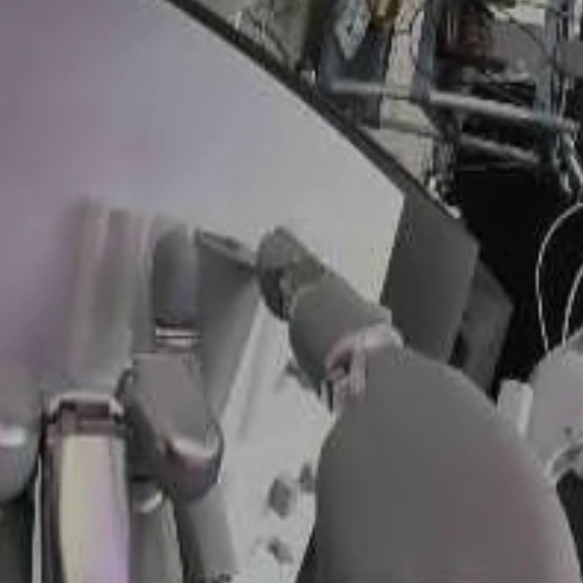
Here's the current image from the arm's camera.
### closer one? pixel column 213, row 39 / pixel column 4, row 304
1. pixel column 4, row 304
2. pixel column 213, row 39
1. pixel column 4, row 304

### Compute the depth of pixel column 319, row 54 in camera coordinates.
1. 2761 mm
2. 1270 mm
2. 1270 mm

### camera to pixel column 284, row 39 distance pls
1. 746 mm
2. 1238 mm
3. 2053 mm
2. 1238 mm

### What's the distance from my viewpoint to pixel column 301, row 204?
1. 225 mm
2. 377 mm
1. 225 mm

